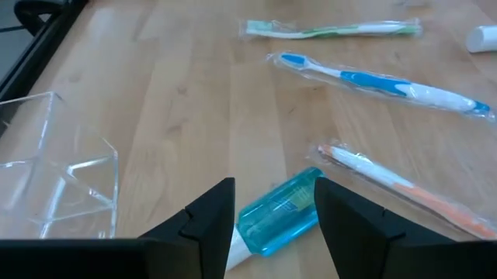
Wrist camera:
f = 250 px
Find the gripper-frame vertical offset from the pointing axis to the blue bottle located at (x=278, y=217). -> down by 1.7 inches
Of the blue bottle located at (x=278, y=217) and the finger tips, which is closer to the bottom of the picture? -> the blue bottle located at (x=278, y=217)
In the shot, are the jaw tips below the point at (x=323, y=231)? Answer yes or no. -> no
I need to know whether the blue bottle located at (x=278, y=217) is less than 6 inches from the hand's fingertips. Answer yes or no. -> yes
